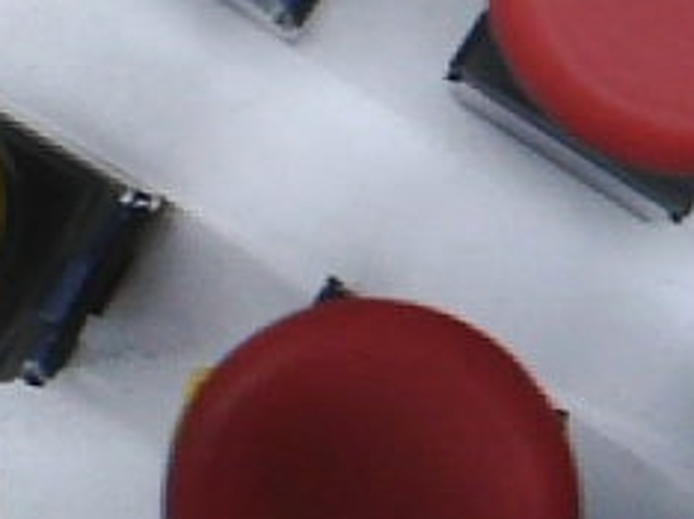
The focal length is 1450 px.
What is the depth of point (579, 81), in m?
0.134
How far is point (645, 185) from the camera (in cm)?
17.9
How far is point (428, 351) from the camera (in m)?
0.132
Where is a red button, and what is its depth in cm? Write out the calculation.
Position in the image: (372, 493)
Edge pixels: (167, 510), (576, 510)
Size in the image = 576 - 167 = 409 px
Physical size ≈ 3.7 cm
Depth = focal length × physical size / size in the image = 1450 × 3.7 / 409 = 13.1 cm
